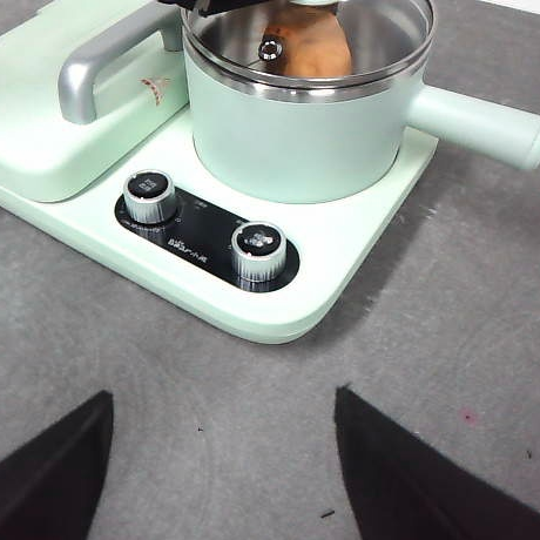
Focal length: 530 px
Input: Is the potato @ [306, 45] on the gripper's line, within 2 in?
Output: no
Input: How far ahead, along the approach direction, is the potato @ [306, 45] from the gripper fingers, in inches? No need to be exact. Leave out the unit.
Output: 10
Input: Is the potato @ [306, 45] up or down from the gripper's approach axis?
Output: up
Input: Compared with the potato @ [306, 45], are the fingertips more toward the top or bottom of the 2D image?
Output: bottom
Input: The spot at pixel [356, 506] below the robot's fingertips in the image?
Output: yes
